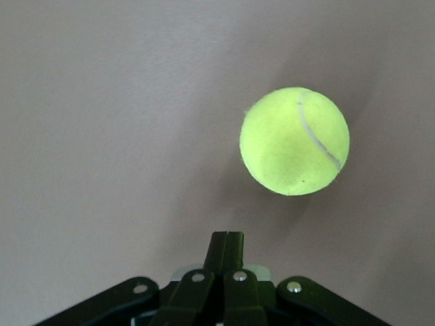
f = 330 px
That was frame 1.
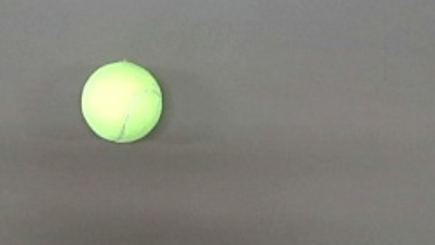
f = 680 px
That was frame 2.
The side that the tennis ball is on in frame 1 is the right.
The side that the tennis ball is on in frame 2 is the left.
